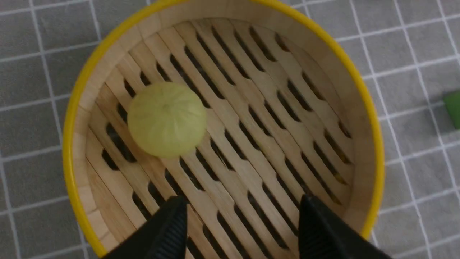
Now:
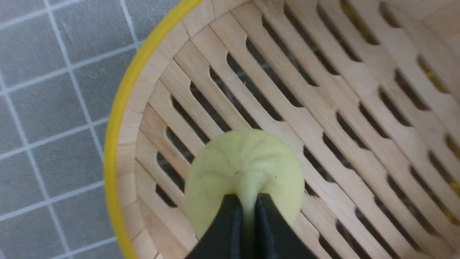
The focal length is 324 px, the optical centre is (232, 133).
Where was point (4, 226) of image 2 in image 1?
out of view
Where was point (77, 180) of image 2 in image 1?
[33, 143]
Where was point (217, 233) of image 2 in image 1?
on the gripper
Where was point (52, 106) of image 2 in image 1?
[21, 81]
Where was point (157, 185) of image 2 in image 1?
[104, 149]
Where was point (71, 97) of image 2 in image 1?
[39, 76]
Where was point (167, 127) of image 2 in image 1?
[118, 103]
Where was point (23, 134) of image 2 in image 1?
out of view
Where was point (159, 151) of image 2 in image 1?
[109, 122]
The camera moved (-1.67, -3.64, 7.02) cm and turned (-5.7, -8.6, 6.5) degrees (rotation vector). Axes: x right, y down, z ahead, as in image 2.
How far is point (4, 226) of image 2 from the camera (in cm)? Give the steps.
Same point in image 1: out of view, so can't triangulate
Estimated depth ≈ 23.4 cm
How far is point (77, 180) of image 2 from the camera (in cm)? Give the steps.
Same point in image 1: (33, 143)
Lens distortion: small
With the camera's turn undone = (33, 143) rotated by (5.7, 8.6, -6.5) degrees = (95, 129)
Shift in y = 129 − 180 = -51 px
Pixels from centre = 129 − 133 = -4 px
Depth = (focal length × move down − pixels from centre × move ahead) ÷ shift = (324 × (-3.64) − (-4) × 7.02) ÷ (-51) = (-1179.36 − (-28.08)) ÷ (-51) = -1151.28 ÷ (-51) = 22.6 cm
